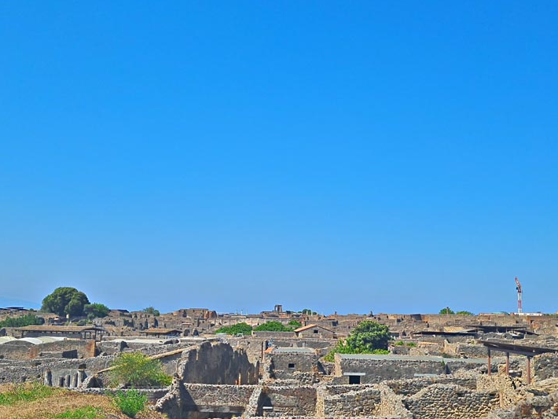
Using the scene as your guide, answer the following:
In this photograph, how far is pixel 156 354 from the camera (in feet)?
120

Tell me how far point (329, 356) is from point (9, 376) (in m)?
21.6

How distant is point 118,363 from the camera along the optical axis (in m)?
29.3

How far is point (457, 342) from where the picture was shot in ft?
167

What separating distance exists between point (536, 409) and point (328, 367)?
87.2 ft

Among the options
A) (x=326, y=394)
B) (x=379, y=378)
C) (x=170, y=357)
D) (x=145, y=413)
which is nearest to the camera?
(x=145, y=413)

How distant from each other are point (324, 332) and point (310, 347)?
703 inches

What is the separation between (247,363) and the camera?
3993 cm

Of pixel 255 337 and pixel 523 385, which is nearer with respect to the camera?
pixel 523 385

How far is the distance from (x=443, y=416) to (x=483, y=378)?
3.89m

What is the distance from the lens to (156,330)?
78565 millimetres

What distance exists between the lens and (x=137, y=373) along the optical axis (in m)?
27.3

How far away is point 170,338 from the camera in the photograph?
63.9 m

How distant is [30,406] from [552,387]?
1181cm

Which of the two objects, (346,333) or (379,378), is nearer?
(379,378)

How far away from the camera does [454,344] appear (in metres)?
44.9

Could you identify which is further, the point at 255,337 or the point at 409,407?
the point at 255,337

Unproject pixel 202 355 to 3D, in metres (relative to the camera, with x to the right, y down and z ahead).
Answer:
(-3.96, 7.59, 29.46)

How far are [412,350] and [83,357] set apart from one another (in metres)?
27.1

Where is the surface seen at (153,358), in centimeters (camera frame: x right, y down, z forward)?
(-713, 848, 3237)

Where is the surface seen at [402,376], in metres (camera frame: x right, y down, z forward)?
(6.14, 8.30, 28.28)

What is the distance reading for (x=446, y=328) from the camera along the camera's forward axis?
6642 centimetres

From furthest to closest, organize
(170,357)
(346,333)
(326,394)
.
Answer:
(346,333)
(170,357)
(326,394)
